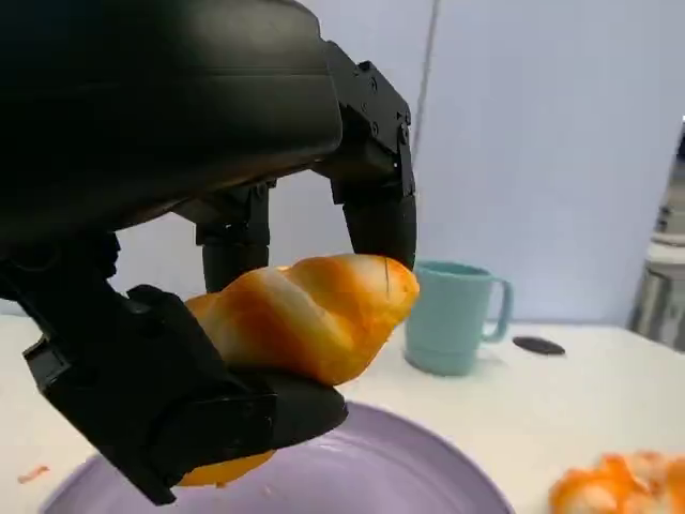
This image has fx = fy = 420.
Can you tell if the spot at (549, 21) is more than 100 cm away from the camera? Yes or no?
No.
